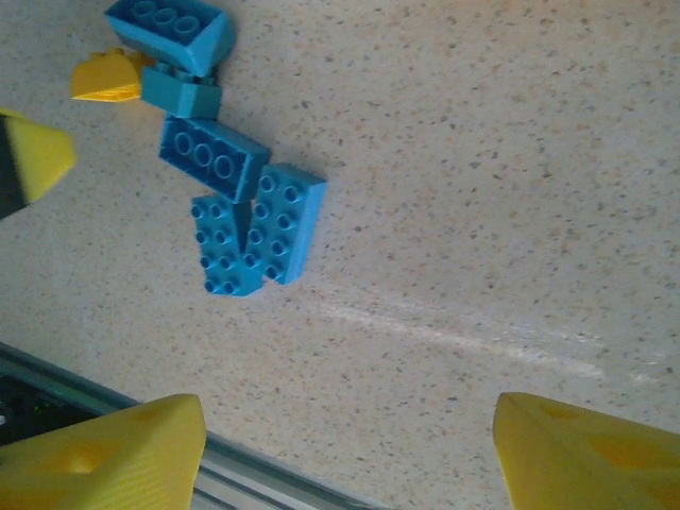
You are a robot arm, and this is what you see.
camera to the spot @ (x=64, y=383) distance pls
~436 mm
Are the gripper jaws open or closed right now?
open
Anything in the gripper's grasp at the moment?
No, there is nothing between the jaws.
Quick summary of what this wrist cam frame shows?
Several blue toy bricks and a yellow piece lie on a speckled light surface, with yellow gripper fingers at the bottom edge.
